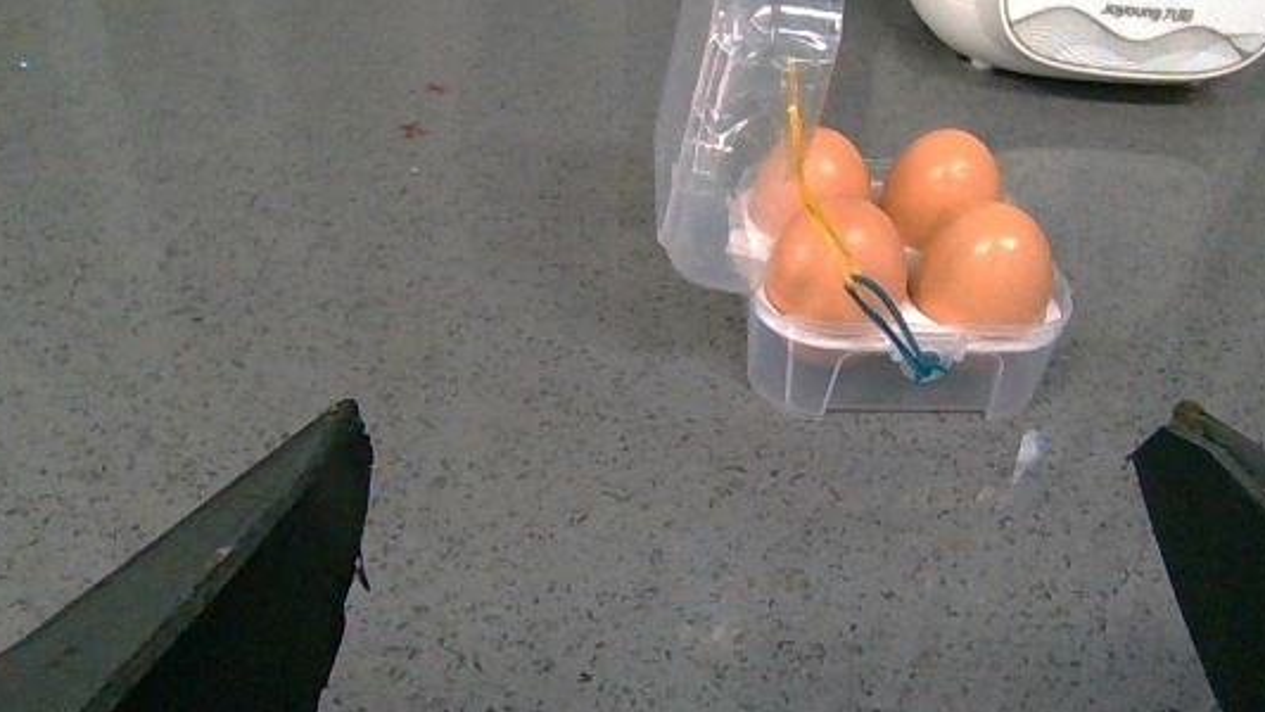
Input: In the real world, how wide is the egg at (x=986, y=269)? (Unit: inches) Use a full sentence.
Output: The breadth of the egg at (x=986, y=269) is about 1.5 in.
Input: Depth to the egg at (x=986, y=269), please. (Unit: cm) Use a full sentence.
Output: Along the camera's viewing axis, the egg at (x=986, y=269) is 27.5 cm out.
